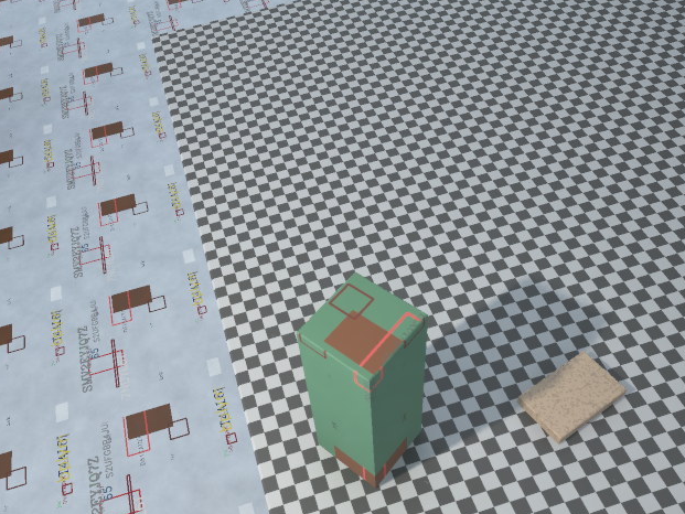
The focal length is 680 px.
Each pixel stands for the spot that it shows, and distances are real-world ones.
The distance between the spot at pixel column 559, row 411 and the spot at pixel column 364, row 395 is 20.3 cm.
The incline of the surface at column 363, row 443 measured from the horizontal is 90 degrees.
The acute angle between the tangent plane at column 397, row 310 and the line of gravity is 90 degrees.
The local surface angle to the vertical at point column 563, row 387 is 90 degrees.
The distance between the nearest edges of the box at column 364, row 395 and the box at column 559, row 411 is 8.1 cm.
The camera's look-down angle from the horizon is 50 degrees.
